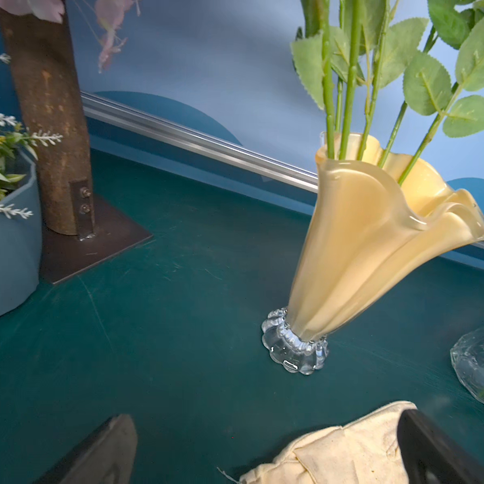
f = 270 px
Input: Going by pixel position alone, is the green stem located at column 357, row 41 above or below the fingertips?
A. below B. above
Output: B
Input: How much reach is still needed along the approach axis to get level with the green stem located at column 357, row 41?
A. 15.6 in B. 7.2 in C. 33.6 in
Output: B
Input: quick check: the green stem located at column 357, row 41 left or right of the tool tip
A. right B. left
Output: A
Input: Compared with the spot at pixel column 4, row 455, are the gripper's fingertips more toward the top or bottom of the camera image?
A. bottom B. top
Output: B
